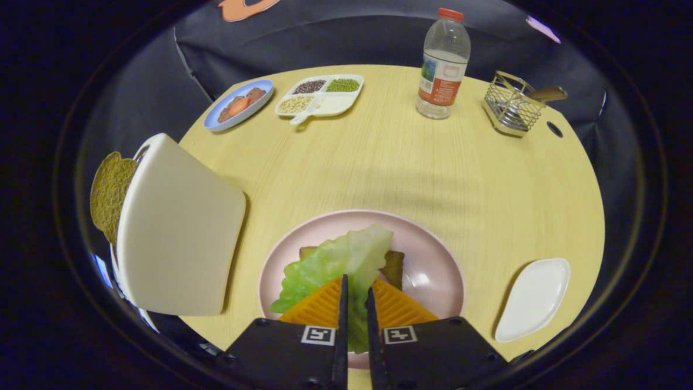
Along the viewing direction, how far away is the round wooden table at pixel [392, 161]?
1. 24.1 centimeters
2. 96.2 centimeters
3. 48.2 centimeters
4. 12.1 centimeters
1. 24.1 centimeters
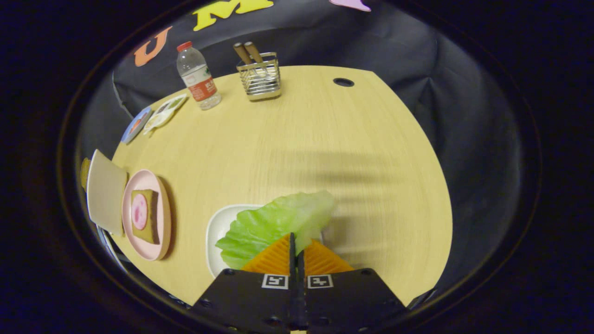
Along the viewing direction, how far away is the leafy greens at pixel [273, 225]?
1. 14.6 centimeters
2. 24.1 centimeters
1. 14.6 centimeters
